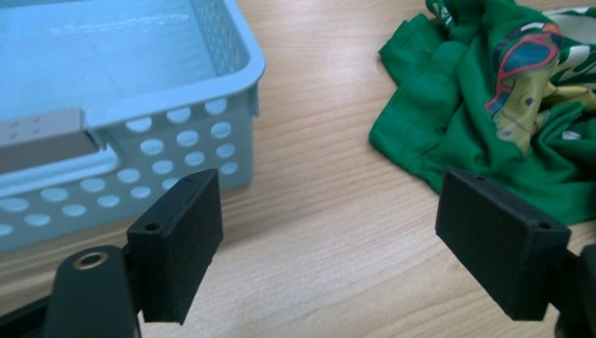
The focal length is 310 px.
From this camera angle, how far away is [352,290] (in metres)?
0.154

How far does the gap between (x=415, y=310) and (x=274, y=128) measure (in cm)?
14.0

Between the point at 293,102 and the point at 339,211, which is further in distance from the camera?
the point at 293,102

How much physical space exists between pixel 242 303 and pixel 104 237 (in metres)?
0.083

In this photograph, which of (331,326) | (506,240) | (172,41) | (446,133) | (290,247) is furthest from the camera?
(172,41)

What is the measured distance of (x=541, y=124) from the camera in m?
0.210

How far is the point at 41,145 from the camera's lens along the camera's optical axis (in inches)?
3.77

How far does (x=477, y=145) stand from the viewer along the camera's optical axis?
0.179 meters

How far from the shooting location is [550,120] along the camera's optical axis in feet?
0.691

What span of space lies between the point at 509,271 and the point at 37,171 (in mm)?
162

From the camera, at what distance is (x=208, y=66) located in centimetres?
24.9

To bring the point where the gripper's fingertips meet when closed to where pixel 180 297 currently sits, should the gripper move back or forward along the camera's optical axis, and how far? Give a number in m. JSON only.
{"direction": "back", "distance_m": 0.045}

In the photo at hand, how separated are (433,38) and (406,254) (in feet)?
0.721

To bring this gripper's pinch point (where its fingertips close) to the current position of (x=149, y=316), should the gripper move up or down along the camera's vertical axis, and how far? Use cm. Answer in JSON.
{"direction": "down", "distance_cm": 2.5}

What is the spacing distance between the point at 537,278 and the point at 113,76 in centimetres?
27.8

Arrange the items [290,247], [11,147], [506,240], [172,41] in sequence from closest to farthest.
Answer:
[506,240] → [11,147] → [290,247] → [172,41]

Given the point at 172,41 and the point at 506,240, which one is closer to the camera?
the point at 506,240

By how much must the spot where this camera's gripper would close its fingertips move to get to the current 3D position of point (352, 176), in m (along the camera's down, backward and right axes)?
(-0.003, -0.082, 0.025)

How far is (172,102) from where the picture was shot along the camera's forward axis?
0.108 meters

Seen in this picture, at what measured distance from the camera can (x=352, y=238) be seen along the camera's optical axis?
0.560 feet

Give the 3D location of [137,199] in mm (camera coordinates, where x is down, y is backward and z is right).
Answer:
(15, -157, -83)

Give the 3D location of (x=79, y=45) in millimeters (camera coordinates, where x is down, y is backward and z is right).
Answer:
(-104, -256, -185)

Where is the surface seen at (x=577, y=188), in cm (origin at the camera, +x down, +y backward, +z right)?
(1.2, -18.8, 17.3)

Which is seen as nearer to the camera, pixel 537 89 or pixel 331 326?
pixel 331 326

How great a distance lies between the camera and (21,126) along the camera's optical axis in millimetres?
95

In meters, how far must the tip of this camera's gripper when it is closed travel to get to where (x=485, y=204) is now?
0.053

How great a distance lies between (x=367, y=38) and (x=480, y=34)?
9.5 cm
